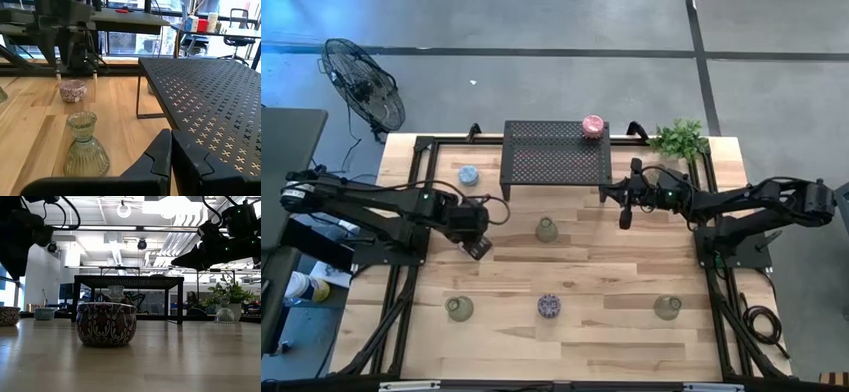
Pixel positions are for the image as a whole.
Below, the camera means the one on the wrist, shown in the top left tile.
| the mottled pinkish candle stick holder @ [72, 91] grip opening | 0.059 meters |
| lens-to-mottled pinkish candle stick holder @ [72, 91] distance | 0.441 meters |
